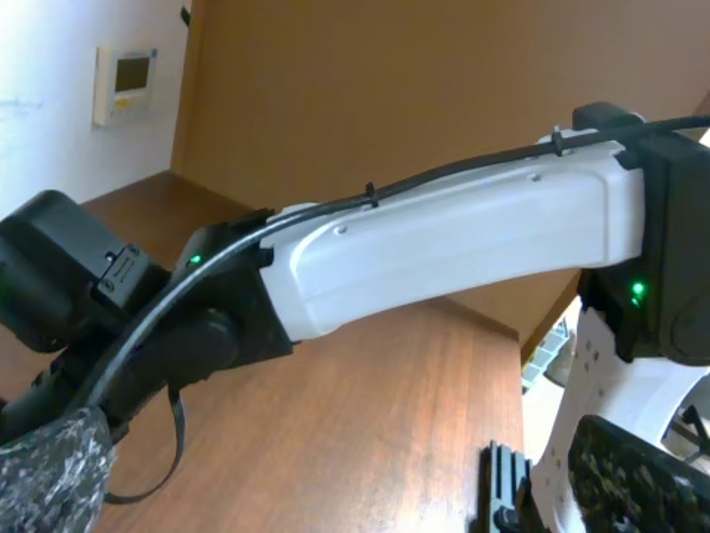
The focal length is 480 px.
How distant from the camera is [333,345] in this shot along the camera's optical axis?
735 mm

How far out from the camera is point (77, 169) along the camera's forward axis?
2.566 feet

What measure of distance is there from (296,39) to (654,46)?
57.4 centimetres

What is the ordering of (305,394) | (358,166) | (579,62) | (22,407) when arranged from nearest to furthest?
(22,407)
(305,394)
(579,62)
(358,166)

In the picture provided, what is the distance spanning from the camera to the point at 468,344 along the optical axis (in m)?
0.866

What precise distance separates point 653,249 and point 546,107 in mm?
635

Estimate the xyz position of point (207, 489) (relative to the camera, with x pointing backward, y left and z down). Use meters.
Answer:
(-0.479, 0.148, 0.224)

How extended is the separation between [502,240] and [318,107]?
0.739m

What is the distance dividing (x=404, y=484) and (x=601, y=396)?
0.334 m

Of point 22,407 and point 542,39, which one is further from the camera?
point 542,39

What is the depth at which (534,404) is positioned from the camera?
89.62 inches

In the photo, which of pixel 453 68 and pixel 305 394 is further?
pixel 453 68

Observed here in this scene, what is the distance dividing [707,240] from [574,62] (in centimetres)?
63.7

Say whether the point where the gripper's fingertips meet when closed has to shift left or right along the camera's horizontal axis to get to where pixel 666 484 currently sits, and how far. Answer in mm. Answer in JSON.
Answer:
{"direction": "right", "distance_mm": 48}

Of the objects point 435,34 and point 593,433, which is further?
point 435,34

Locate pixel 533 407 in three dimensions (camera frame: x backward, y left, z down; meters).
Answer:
(-2.265, -0.840, 0.667)

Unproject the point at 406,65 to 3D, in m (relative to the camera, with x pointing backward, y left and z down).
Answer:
(-0.822, -0.087, -0.343)

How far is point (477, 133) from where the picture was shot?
0.832 metres

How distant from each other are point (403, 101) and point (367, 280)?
26.65 inches

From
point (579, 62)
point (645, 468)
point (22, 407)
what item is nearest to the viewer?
point (645, 468)

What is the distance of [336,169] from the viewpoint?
940mm

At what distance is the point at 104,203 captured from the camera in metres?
0.852

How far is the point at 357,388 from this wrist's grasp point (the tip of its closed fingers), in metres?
0.595

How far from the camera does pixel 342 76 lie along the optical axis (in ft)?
2.833

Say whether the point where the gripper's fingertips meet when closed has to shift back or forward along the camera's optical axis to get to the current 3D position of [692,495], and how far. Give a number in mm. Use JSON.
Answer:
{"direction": "back", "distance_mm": 29}

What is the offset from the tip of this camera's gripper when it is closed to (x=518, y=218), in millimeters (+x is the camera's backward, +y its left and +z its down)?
(-133, -79, -57)

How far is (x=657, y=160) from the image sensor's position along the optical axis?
0.681ft
